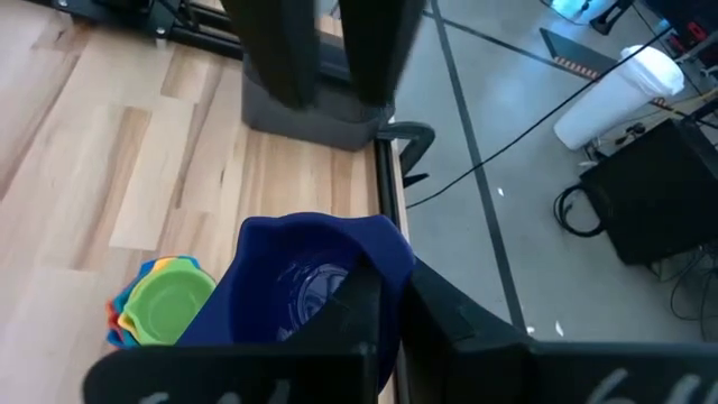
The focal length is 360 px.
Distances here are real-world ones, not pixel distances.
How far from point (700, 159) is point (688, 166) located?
52mm

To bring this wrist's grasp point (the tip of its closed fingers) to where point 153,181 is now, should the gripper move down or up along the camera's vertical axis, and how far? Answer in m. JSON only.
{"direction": "up", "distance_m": 0.044}

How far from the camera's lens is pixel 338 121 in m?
0.473

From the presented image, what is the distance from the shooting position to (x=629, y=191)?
199.0cm

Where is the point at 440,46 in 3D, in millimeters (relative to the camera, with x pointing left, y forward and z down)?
(-589, 2516, -1101)

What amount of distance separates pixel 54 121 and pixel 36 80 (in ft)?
0.199

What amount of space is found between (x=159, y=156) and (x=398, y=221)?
11.70 inches

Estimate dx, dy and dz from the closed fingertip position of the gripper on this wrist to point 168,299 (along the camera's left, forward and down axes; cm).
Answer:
(15.9, 17.7, 5.6)

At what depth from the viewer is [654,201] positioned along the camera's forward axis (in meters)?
1.884

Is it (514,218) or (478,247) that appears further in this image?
(514,218)

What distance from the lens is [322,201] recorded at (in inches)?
18.25

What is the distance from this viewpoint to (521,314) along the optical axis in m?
1.590

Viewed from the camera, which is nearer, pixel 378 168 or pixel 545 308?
pixel 378 168

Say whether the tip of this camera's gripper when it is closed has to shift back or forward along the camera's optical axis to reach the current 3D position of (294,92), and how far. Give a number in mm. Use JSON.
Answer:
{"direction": "back", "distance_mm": 26}

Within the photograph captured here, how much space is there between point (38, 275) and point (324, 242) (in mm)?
342

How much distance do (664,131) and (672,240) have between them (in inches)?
22.05

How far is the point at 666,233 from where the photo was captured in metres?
1.848

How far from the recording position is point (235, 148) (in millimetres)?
453

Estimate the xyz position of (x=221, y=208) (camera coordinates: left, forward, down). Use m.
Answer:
(0.151, 0.408, 0.004)

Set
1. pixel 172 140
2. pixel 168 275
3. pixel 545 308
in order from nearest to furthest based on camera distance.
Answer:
pixel 168 275, pixel 172 140, pixel 545 308

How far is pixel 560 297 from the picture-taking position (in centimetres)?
172.8

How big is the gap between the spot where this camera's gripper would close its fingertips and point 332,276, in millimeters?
18

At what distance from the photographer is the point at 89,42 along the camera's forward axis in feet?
1.470

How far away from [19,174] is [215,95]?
0.737ft

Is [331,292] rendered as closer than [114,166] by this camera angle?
Yes

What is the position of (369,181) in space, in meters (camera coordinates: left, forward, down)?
(-0.020, 0.511, -0.033)

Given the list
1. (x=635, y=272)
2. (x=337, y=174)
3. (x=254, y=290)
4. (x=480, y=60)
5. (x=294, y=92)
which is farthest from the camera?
(x=480, y=60)
